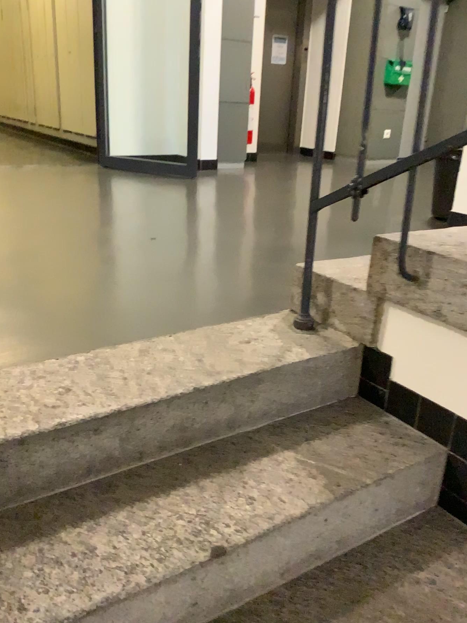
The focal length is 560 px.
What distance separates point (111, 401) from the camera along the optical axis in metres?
1.16

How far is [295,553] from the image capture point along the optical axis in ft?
3.74

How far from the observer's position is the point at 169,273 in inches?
80.5

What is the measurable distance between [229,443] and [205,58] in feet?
12.9

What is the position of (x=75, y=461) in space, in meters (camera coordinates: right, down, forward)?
(-0.32, 0.31, 1.14)

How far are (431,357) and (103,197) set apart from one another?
2.59 metres

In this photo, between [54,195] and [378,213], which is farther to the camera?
[54,195]

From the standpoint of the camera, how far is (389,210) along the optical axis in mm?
3245

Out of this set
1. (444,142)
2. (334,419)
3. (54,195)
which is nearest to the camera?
(444,142)

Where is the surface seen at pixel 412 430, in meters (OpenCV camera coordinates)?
(0.45, 0.30, 1.39)

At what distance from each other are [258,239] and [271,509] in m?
1.65

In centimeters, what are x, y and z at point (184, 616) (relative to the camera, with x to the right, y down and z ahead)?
(-9, 56, 102)

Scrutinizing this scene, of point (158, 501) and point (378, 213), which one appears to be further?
point (378, 213)

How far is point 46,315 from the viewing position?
1603mm

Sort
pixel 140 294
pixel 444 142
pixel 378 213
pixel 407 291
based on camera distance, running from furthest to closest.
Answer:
pixel 378 213, pixel 140 294, pixel 407 291, pixel 444 142

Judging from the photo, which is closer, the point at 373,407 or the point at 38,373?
the point at 38,373

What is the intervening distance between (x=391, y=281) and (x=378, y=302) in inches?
3.0

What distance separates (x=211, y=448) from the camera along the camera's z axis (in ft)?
4.27

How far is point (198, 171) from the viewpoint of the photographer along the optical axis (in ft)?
15.4

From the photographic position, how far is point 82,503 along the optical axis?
1101 mm

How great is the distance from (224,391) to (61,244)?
1.35m

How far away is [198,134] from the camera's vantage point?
15.7 feet

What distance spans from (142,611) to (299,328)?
86 cm
